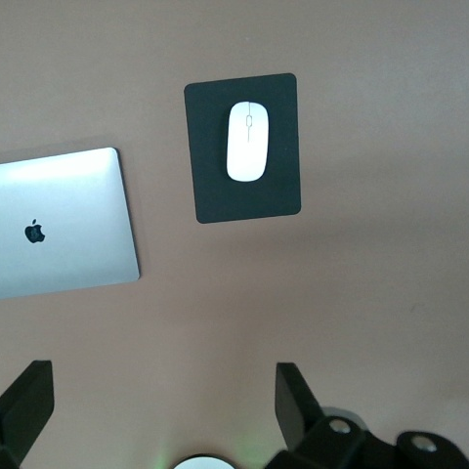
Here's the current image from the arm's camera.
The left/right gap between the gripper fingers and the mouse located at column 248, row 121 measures 10 centimeters to the right.
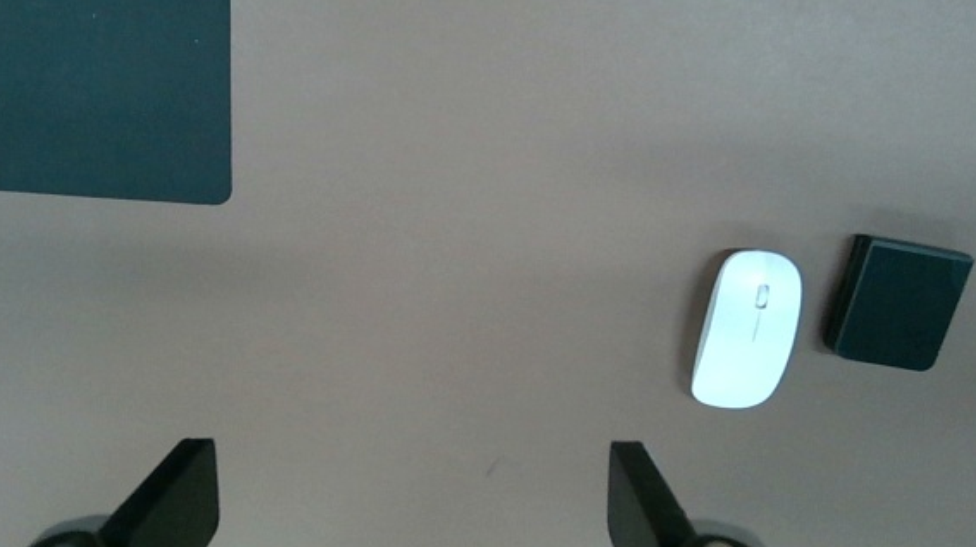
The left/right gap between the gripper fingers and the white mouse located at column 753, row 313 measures 20 centimeters to the right.
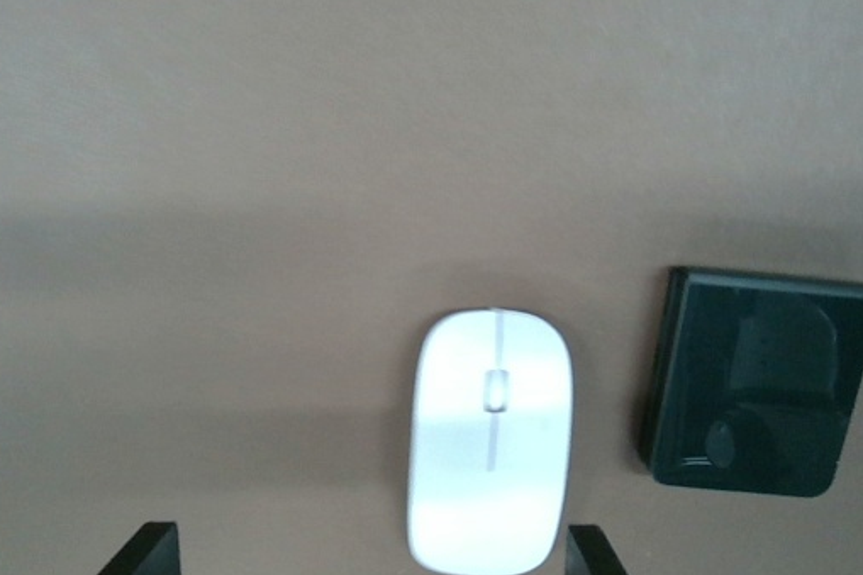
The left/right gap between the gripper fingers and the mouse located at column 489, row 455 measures 4 centimeters to the right.
